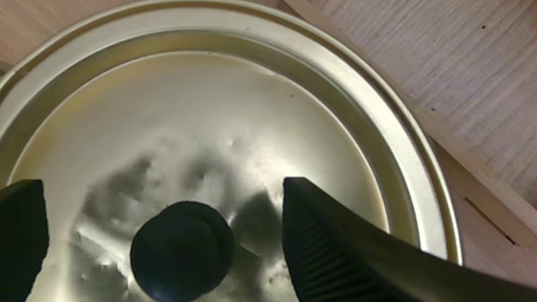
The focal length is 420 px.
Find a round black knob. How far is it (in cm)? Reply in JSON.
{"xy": [182, 252], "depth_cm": 10.7}
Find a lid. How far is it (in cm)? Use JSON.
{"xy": [308, 115], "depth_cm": 14.4}
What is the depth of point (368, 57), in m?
0.209
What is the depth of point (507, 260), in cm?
19.3
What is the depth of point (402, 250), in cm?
7.2
